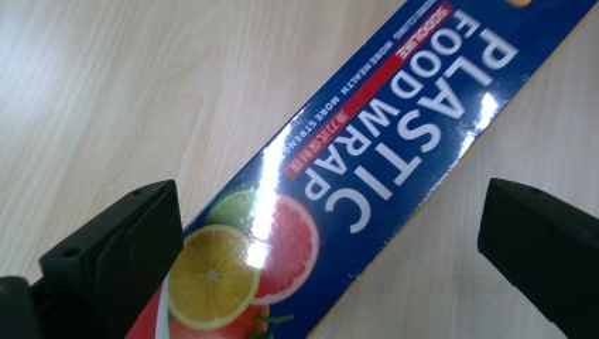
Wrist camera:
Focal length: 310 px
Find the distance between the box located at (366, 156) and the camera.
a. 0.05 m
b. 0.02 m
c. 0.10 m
c
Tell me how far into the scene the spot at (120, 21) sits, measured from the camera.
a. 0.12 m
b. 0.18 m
b
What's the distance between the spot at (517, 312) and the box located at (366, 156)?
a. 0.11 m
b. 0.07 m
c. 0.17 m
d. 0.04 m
a
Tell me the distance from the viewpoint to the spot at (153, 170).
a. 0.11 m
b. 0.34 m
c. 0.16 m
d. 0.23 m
c
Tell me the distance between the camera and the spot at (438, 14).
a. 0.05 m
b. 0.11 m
b
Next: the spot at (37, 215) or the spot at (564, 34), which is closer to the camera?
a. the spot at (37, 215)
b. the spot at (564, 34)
b
